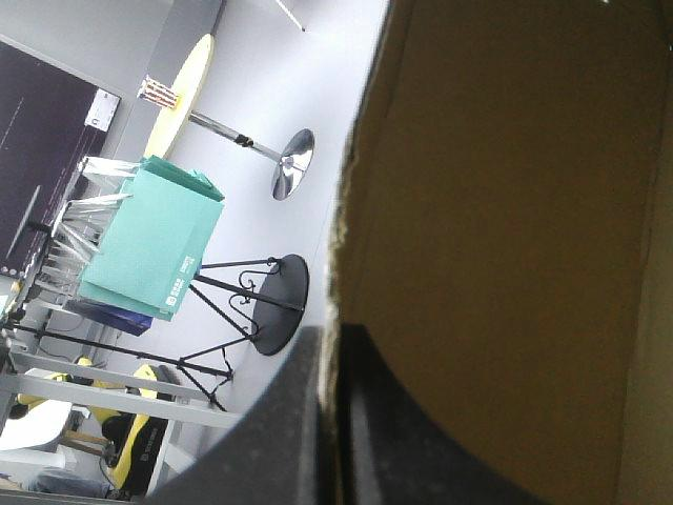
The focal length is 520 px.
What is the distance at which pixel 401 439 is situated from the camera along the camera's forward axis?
0.073m

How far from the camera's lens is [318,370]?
0.094 m

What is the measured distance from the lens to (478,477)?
0.210ft

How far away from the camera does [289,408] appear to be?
81 millimetres

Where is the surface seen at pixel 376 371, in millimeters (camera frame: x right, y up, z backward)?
(8, -26, -94)

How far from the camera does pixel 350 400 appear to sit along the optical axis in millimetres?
87

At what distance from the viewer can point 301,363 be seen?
3.79 inches

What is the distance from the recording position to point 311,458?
6.9cm

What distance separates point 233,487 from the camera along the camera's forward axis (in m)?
0.061

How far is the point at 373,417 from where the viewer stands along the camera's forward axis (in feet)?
0.259

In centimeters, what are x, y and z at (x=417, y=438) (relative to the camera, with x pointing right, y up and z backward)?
(1.2, -3.0, -7.3)

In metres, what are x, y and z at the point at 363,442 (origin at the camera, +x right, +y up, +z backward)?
(0.004, -0.030, -0.073)
